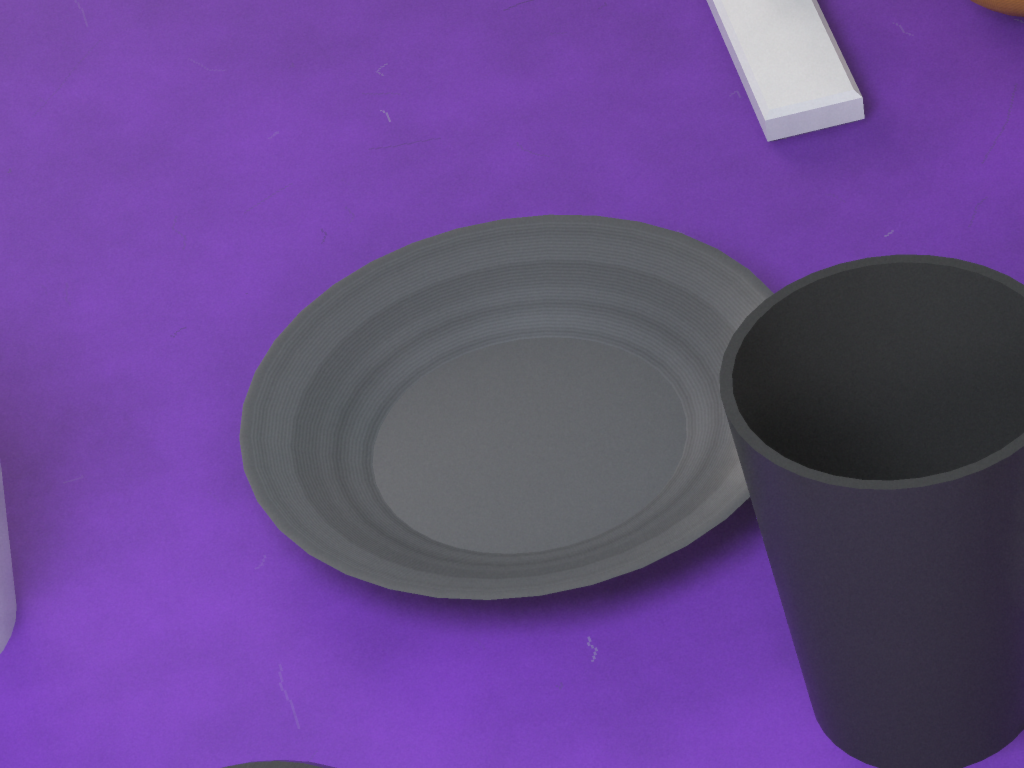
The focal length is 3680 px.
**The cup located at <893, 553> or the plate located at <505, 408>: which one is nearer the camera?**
The closer one is the cup.

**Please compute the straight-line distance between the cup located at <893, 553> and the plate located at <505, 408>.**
That's roughly 20 centimeters.

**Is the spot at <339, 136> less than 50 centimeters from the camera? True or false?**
False

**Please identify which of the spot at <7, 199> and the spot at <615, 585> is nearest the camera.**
The spot at <615, 585> sits closer.

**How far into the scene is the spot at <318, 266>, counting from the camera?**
109 centimeters, roughly.

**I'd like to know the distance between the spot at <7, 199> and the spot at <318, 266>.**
The distance is about 11 centimeters.

